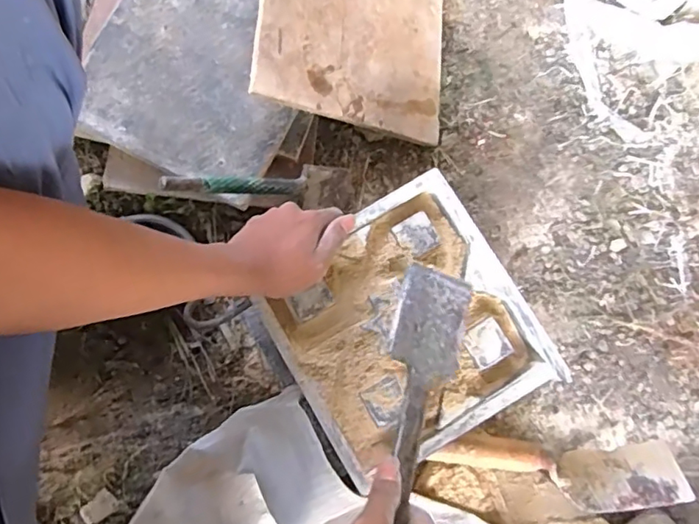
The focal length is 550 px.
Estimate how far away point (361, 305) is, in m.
0.521
